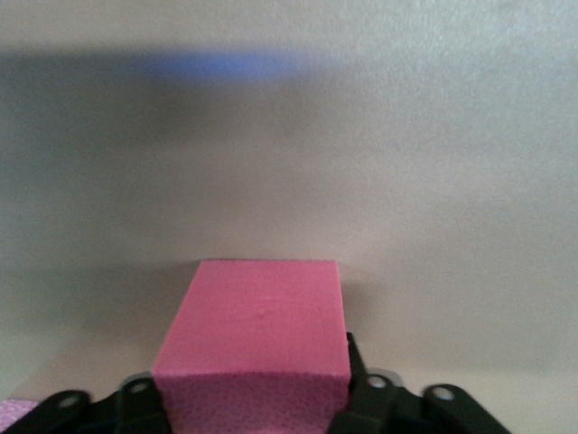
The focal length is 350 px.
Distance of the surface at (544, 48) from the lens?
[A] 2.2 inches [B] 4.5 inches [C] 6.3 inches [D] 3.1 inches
[B] 4.5 inches
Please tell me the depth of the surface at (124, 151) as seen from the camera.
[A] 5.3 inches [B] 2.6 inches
[A] 5.3 inches
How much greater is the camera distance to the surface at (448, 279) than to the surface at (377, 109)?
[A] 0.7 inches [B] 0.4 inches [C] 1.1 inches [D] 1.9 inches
[C] 1.1 inches
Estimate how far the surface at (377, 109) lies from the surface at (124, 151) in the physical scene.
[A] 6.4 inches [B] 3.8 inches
[B] 3.8 inches
